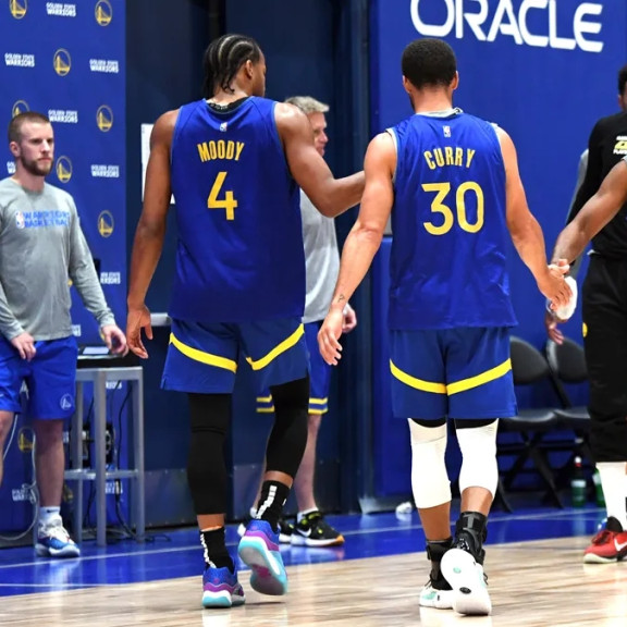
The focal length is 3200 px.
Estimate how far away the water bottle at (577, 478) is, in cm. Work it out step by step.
Edges: (576, 456), (580, 507)
Physical size ≈ 32.0 cm
Apparent size = √((580 - 576)² + (507 - 456)²) = 51 px
Depth = focal length · physical size / apparent size = 3200 · 32.0 / 51 = 2007.8 cm
